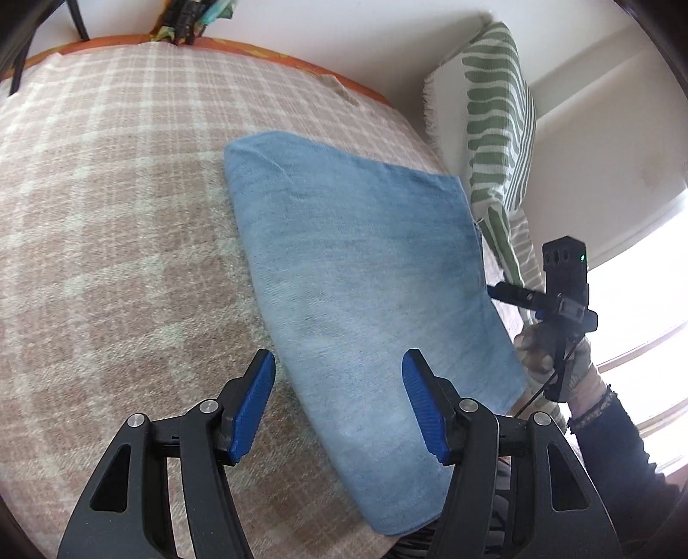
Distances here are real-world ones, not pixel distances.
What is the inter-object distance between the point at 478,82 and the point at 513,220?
22.53 inches

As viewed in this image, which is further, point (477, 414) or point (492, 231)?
point (492, 231)

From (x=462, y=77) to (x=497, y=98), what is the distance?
0.300 feet

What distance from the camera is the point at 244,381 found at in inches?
3.13

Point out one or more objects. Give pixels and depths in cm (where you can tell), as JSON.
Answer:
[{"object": "light blue jeans", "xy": [366, 275]}, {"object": "green-striped white cloth", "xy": [495, 125], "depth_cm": 42.4}, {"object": "plaid blanket", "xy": [121, 241]}]

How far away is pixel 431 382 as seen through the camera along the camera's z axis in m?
0.082

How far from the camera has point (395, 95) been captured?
0.540 meters

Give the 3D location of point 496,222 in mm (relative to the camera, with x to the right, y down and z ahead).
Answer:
(359, -141, 521)

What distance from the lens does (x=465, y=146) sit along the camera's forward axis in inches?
19.12

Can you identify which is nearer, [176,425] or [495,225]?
[176,425]

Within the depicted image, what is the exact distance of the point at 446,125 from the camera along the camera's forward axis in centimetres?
48.8

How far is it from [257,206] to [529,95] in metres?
0.986

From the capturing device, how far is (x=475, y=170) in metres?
0.501

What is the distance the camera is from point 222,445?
0.180ft

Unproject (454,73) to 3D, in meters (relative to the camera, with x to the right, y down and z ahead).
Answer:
(0.257, -0.469, 0.413)

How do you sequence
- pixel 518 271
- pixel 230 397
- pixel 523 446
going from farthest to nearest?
pixel 518 271 → pixel 230 397 → pixel 523 446

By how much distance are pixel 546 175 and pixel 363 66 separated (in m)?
0.970

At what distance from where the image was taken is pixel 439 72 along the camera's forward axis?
1.404 ft
